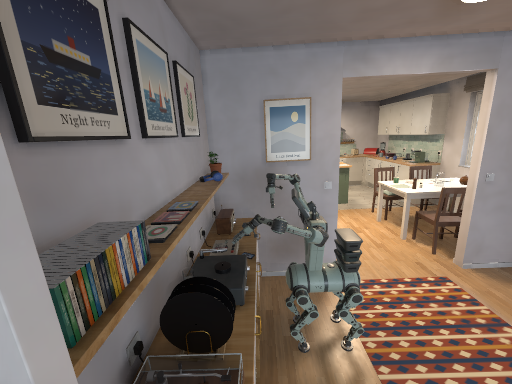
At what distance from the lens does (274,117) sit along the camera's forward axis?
2.341m

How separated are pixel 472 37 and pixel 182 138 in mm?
2832

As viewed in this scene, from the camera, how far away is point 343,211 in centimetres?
488.8

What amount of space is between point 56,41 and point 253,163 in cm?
194.4

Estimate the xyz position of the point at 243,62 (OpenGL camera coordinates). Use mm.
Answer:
(-122, 1265, -2243)

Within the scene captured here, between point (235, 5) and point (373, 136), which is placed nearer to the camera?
point (235, 5)

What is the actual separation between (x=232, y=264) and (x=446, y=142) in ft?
17.333

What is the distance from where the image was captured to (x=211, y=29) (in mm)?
1809

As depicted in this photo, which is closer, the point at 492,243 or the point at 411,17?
the point at 411,17

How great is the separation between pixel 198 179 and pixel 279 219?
3.119 feet

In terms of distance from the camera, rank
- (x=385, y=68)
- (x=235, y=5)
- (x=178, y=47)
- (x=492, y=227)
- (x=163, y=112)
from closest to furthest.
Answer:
(x=163, y=112)
(x=235, y=5)
(x=178, y=47)
(x=385, y=68)
(x=492, y=227)

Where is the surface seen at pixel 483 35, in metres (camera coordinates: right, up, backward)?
(2.141, 1.473, -2.161)

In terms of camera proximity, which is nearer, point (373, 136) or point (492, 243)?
point (492, 243)

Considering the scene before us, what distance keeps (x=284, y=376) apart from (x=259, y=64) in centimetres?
263.7

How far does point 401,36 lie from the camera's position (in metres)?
2.152

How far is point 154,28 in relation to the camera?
124.9 centimetres

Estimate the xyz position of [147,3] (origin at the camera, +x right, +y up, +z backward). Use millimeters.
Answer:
(-558, 969, -1180)

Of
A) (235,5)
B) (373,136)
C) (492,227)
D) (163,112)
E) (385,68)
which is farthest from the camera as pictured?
(373,136)

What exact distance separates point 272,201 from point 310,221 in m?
0.333

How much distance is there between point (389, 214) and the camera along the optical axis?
15.024ft

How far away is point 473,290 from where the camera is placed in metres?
2.376

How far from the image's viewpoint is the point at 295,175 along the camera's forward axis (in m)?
2.034

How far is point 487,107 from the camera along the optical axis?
2.352 meters
